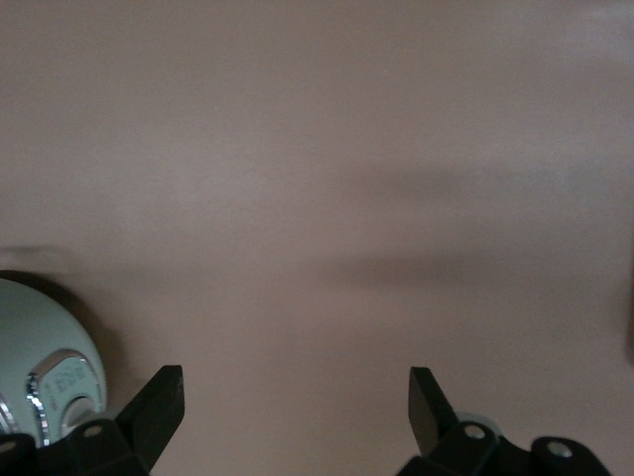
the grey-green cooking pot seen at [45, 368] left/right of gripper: left
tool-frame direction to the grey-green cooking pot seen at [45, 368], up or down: down
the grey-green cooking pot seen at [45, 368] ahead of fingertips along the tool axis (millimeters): 172
